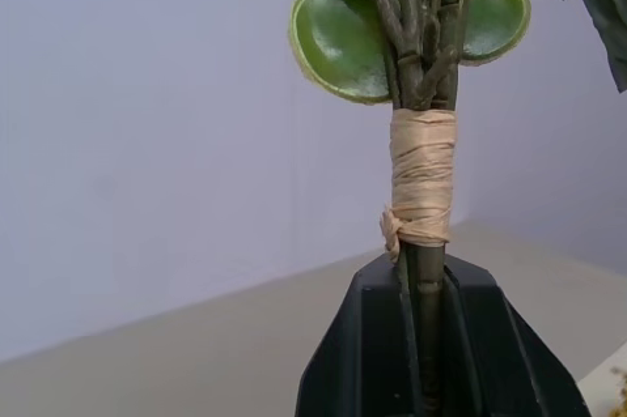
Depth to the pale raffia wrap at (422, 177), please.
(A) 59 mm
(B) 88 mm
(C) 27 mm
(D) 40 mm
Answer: B
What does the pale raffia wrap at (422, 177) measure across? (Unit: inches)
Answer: 0.4 in
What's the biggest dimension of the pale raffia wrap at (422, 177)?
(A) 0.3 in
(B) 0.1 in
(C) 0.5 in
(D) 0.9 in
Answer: D
